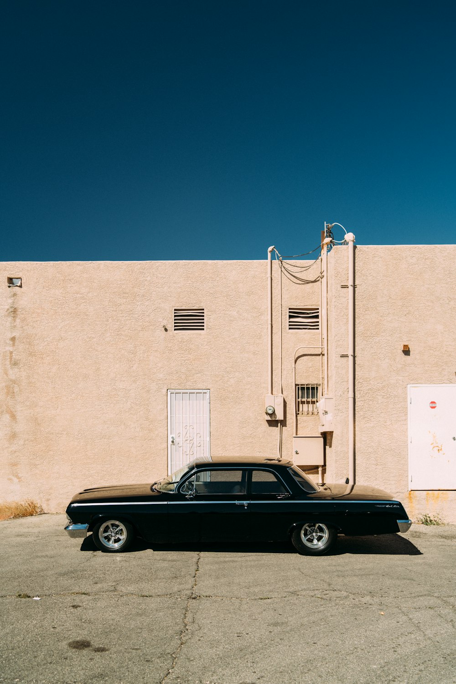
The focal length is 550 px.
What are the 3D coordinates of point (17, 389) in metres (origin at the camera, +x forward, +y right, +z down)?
(10.33, -3.93, 0.89)

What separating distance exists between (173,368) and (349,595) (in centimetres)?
547

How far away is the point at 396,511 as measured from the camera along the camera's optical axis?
23.6 feet

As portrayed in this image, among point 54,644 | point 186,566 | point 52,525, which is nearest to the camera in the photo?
point 54,644

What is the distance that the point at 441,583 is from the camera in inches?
249

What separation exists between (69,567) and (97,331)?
471 centimetres

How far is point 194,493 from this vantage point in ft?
24.2

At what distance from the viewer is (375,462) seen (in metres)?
9.68

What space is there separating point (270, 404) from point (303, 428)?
80 cm

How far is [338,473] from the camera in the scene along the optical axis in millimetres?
9602

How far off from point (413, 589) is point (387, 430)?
12.8 ft

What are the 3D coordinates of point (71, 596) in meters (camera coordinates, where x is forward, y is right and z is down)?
(5.75, -1.62, 2.64)

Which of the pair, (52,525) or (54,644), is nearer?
(54,644)

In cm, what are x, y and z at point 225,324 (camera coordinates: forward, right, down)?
(1039, -5, -33)

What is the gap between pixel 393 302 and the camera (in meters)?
9.95

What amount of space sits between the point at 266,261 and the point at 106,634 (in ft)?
23.7

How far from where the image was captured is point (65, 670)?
164 inches

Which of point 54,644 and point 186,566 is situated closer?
point 54,644

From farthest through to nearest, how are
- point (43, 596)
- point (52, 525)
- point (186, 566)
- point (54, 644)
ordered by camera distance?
point (52, 525), point (186, 566), point (43, 596), point (54, 644)

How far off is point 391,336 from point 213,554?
4.95 meters

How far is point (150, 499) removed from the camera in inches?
290

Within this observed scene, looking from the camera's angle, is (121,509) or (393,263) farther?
(393,263)

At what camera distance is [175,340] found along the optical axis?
34.0 feet
